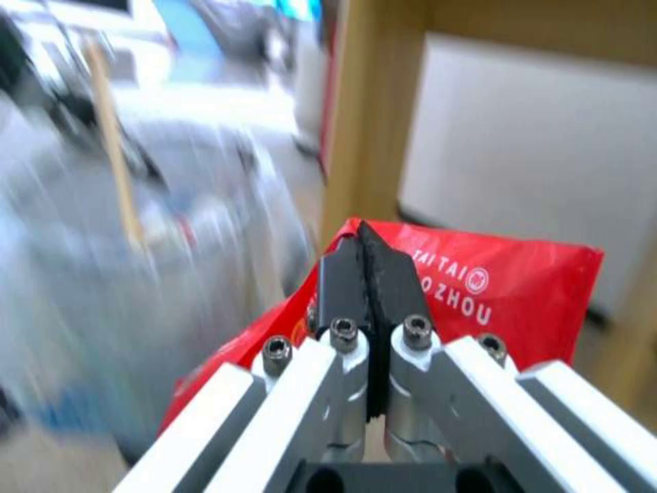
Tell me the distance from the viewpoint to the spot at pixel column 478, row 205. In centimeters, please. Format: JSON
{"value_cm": 122.4}
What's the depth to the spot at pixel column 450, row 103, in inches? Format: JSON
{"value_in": 48.6}
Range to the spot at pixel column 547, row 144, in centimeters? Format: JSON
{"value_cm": 104.7}
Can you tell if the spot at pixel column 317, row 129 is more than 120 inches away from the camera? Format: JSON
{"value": false}
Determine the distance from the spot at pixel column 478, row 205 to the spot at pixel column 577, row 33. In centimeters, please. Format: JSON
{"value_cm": 54.3}
